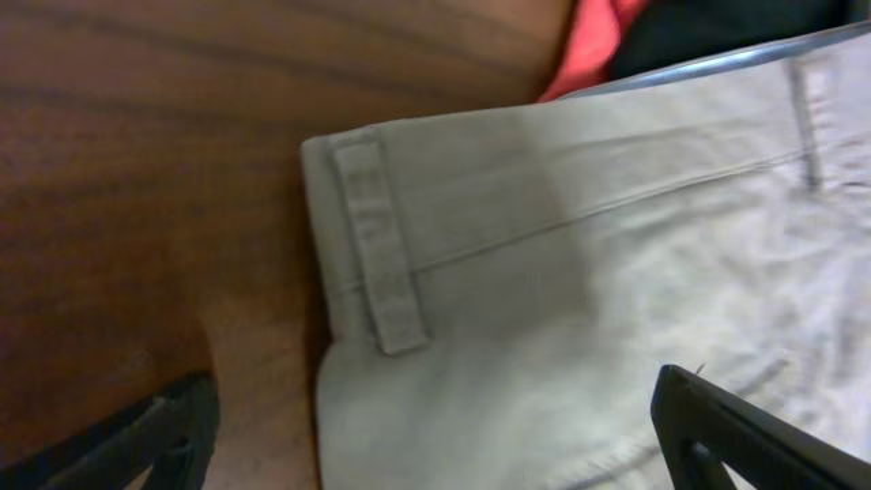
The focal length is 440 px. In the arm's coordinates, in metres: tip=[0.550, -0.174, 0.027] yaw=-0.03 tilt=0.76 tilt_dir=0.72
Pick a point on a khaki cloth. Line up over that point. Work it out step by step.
Khaki cloth: pixel (573, 242)
Going straight down, the gripper lands at: (390, 387)
Error right in the image ≈ 0.051 m
Error up in the image ≈ 0.037 m
Image right, in the arm's axes = (cos(yaw), sin(yaw)) = (cos(-0.03), sin(-0.03)) = (1.000, -0.030)
Image up, in the arm's axes = (-sin(yaw), cos(yaw)) = (0.030, 1.000)
Move = error right × image right + error up × image up = 0.051 × (1.000, -0.030) + 0.037 × (0.030, 1.000) = (0.052, 0.035) m
Target = tip + move = (0.550, -0.174) + (0.052, 0.035) = (0.602, -0.139) m
Distance to move = √(0.052² + 0.035²) = 0.063 m
Lined up before the move (within 0.02 m)? 0.063 ≥ 0.02, so no
